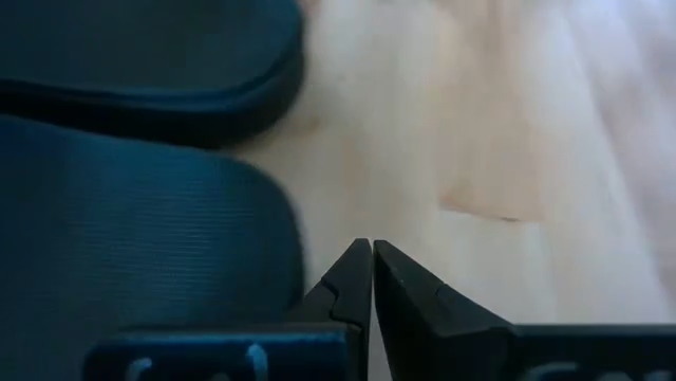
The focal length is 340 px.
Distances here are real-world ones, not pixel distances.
So how far is the spot at pixel [158, 310] from the spot at pixel [180, 114]? A rough figure will do. Don't use digits.
=> fifty-nine millimetres
So how far is the spot at pixel [509, 247] from the spot at pixel [287, 260]? A rough figure will do. Don't use digits.
=> eighty-seven millimetres
So how far is the spot at pixel [121, 86] from the spot at pixel [646, 239]? A rough figure will do. Don't use digits.
=> two hundred seven millimetres
Along the viewing direction, how far away is the spot at pixel [509, 247]? A rough figure will do. Don't use digits.
=> one hundred thirty-one millimetres
From the camera, how far is the spot at pixel [348, 135]? A rough figure will do. Don't use digits.
=> one hundred forty-four millimetres
